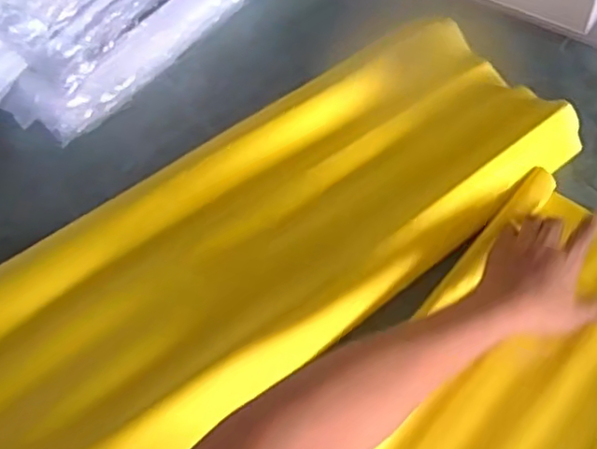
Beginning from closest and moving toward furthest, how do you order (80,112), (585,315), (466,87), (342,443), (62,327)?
(342,443), (585,315), (62,327), (466,87), (80,112)

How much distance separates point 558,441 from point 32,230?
563 mm

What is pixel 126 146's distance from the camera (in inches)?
28.67

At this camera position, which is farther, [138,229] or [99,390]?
[138,229]

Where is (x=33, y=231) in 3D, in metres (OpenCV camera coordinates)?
(-0.283, 0.007, 0.708)

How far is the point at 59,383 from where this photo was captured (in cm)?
53.7

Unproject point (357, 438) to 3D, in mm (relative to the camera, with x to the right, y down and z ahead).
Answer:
(38, 134, 396)

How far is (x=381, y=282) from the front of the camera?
21.44 inches

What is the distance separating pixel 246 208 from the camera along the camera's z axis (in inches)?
23.69

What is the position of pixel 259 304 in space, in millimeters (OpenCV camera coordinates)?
(-32, 68, 547)

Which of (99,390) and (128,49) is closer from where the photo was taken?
(99,390)

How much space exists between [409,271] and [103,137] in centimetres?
38.6

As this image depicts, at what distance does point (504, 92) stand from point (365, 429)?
377mm

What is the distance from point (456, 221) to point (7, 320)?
415mm

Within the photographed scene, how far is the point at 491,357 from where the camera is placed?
0.514 metres

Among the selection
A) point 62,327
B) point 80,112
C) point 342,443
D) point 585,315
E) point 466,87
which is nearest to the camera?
point 342,443

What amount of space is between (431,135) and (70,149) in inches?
15.72

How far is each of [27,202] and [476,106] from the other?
1.597 feet

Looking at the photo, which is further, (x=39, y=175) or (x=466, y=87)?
(x=39, y=175)

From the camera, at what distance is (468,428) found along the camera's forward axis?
49.3cm

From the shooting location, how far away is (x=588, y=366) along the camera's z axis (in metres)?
0.500

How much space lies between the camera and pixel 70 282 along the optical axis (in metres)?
0.602

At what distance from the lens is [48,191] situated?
0.713 metres
